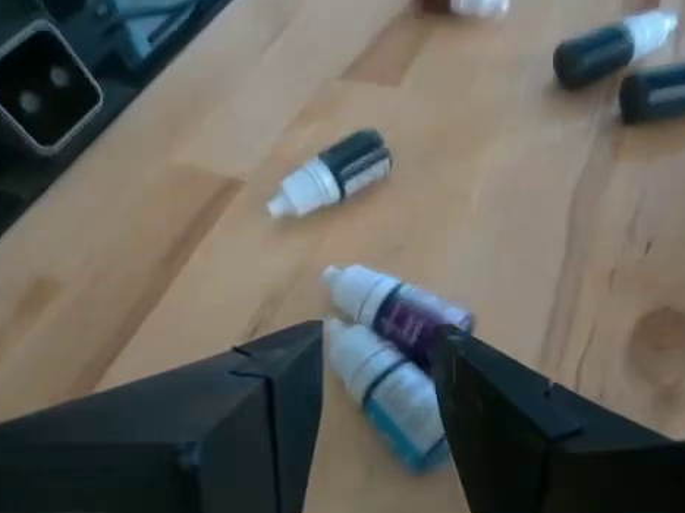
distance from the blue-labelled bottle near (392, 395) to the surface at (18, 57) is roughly 207 millimeters
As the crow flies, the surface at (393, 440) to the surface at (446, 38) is 193 millimeters.
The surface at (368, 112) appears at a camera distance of 211 millimeters.
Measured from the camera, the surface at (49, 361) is 165 millimeters away.
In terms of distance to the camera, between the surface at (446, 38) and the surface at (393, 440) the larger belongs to the surface at (446, 38).
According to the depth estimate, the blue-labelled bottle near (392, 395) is 119 millimeters from the camera.
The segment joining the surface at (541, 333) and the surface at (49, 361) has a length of 164 millimeters.
